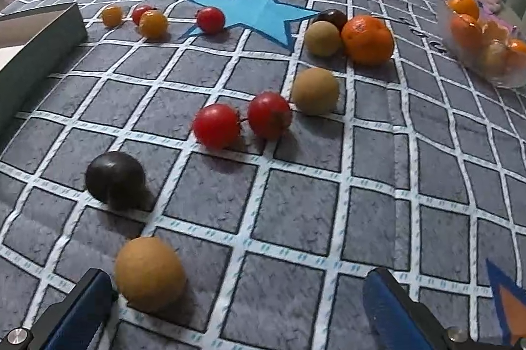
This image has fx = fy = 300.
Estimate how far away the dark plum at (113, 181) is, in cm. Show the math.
Real size ≈ 2.3 cm
Endpoints: (104, 202), (127, 153)
Apparent size = √((127 − 104)² + (202 − 153)²) = 54 px
Depth = focal length × real size ÷ apparent size = 300 × 2.3 ÷ 54 = 12.8 cm
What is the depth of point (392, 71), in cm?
18.6
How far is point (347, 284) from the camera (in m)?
0.11
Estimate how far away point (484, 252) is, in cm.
11.5
